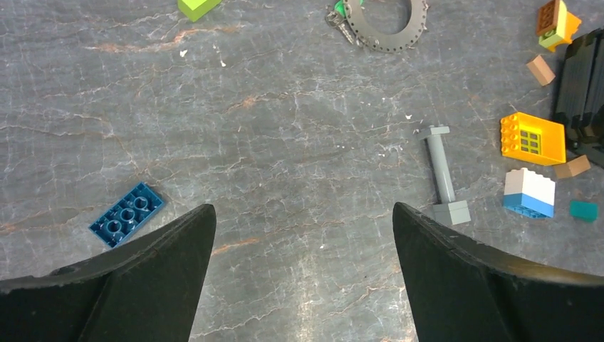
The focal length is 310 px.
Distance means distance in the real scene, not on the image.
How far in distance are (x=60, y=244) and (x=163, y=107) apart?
173 mm

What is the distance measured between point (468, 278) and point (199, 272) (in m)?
0.099

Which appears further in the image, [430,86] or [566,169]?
[566,169]

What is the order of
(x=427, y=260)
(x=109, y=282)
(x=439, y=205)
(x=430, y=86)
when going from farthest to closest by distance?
1. (x=430, y=86)
2. (x=439, y=205)
3. (x=427, y=260)
4. (x=109, y=282)

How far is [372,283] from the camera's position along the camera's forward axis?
15.31 inches

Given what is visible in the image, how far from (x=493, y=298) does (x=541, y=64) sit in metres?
0.643

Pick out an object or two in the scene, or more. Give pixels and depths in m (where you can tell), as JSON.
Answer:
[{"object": "long grey metal bar", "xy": [443, 174], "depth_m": 0.423}, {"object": "grey toothed ring", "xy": [388, 29]}, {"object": "dark blue flat plate", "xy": [127, 214], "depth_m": 0.311}, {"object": "lime brick", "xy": [196, 7]}, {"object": "keys", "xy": [345, 31], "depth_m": 0.440}]

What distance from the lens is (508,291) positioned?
0.211 ft

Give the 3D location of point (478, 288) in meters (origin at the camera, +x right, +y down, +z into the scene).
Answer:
(0.042, 0.029, 0.075)

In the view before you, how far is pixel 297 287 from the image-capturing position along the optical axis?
361 mm

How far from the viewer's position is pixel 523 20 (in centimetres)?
56.8

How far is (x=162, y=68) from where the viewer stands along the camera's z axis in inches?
14.09

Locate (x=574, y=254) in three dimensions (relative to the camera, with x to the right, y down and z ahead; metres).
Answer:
(0.441, 0.136, 0.502)

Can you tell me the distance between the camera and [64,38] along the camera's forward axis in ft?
1.092

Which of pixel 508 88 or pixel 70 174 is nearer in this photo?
pixel 70 174

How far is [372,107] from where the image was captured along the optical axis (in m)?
0.434

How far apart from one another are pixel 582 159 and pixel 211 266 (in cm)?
60.7

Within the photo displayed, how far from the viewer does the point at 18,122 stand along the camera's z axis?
0.307 metres
